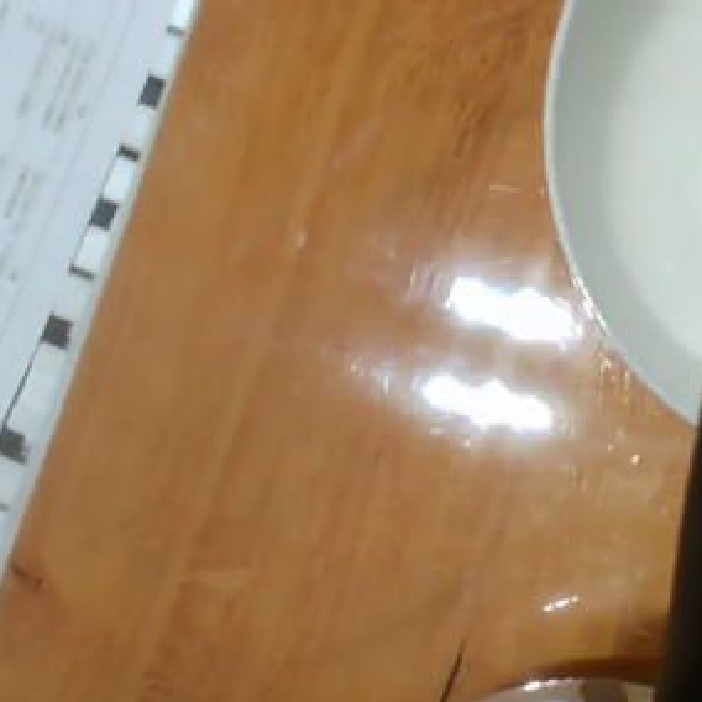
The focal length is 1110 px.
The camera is 0.379 metres above the table.
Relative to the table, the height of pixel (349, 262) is 0.000 metres.
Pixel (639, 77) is 0.033 metres above the table.
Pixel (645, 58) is 0.034 metres above the table.
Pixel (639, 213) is 0.025 metres above the table.
